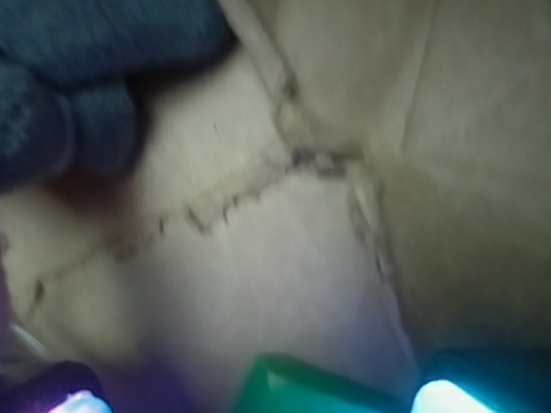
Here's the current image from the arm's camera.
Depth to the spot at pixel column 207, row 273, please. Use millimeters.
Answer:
The depth is 78 mm.
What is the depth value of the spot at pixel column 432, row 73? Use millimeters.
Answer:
That's 79 mm.
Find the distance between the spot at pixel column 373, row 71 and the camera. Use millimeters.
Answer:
It's about 80 mm away.
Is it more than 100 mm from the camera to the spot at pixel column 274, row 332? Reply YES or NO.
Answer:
NO
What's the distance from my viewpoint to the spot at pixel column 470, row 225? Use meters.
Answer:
0.075 m or so.
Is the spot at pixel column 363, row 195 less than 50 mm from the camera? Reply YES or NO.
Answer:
NO
